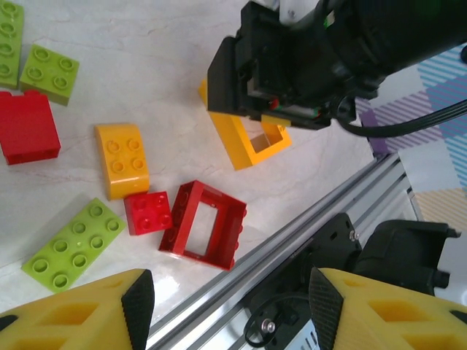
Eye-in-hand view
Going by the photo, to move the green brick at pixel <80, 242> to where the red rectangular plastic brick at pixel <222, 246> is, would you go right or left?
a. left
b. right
b.
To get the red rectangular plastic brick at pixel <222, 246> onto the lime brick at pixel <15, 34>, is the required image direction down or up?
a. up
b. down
a.
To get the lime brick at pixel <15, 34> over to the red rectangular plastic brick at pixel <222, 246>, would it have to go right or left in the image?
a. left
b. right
b.
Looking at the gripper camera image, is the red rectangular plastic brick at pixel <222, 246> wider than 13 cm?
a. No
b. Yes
a.
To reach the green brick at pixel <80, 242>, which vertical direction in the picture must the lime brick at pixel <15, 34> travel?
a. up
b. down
b.
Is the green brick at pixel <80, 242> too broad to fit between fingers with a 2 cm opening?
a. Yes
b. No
a.
